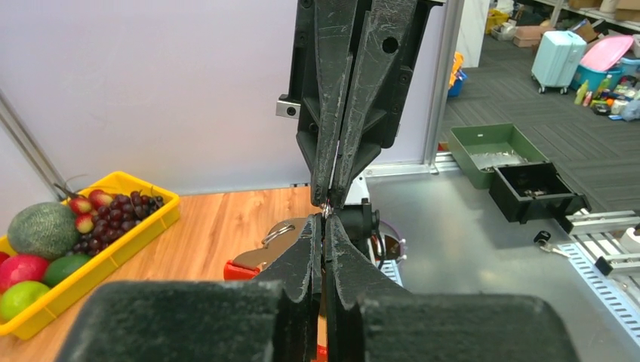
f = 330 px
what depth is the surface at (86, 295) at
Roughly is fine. Looks like 0.62 meters.
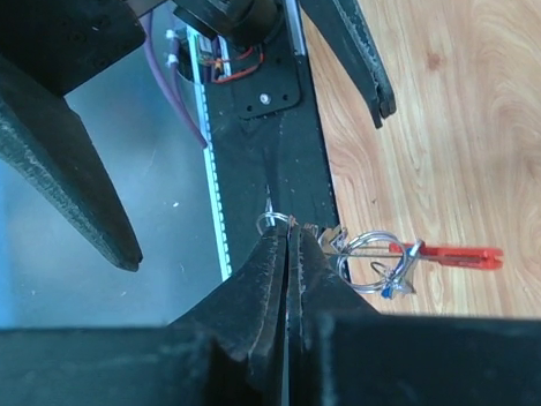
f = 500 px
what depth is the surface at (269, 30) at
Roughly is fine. Looks like 0.49 meters.
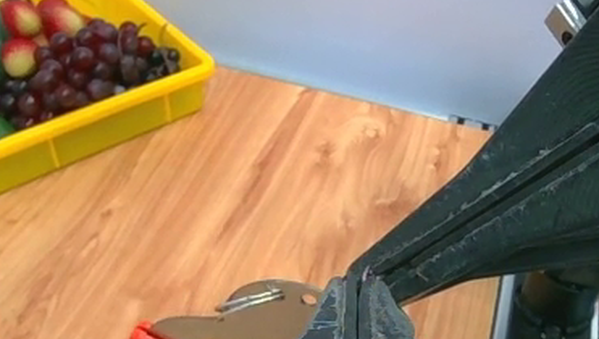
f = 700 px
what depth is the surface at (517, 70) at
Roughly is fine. Looks like 0.80 meters.
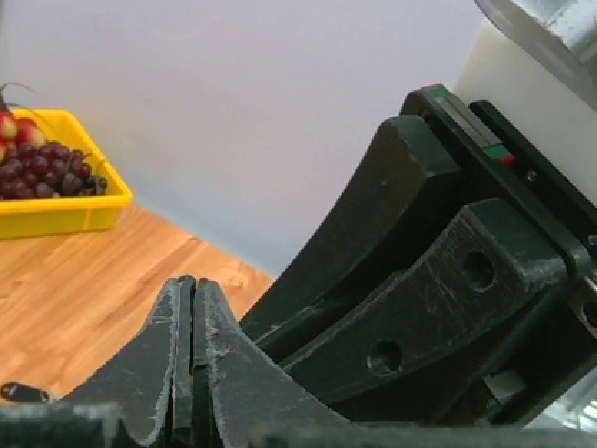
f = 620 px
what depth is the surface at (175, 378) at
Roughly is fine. Looks like 0.09 meters.
